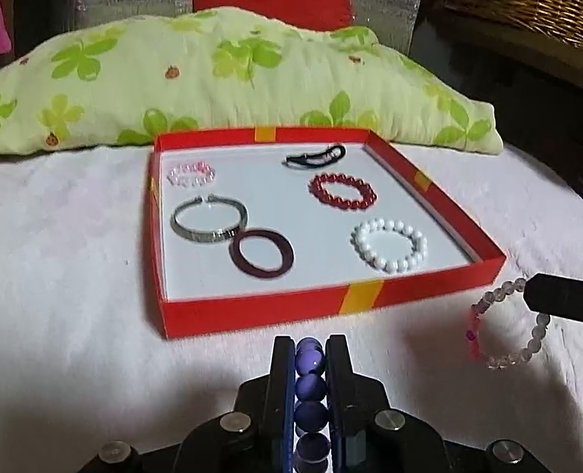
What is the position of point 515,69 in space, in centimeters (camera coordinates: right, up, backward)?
(71.0, 54.4, -99.9)

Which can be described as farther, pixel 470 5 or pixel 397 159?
pixel 470 5

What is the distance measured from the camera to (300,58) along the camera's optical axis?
0.491 m

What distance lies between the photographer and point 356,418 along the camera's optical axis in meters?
0.080

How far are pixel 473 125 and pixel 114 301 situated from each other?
55.8 centimetres

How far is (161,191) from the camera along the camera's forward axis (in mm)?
344

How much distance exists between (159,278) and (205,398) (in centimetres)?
8.4

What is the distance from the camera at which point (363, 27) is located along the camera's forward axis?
2.521 ft

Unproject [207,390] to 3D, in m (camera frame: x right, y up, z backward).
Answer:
(-0.047, -0.084, -0.196)

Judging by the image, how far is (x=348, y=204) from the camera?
351 millimetres

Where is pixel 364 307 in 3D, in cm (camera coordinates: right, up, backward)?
(4.9, -4.7, -25.2)

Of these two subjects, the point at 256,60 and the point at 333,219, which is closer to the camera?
the point at 333,219

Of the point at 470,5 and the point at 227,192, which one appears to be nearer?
the point at 227,192

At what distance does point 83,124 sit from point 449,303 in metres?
0.439

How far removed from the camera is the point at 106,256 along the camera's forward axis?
0.894 feet

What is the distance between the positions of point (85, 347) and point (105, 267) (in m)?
0.075

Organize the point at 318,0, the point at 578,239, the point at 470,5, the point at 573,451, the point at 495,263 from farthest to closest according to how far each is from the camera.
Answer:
the point at 318,0, the point at 470,5, the point at 578,239, the point at 495,263, the point at 573,451

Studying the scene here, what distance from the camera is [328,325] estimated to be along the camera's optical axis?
0.243 meters

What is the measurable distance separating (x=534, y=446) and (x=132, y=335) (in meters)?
0.259

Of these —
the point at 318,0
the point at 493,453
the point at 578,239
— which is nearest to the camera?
the point at 493,453

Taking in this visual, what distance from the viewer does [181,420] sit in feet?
0.588

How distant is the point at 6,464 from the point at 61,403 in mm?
51

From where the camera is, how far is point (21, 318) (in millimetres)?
210
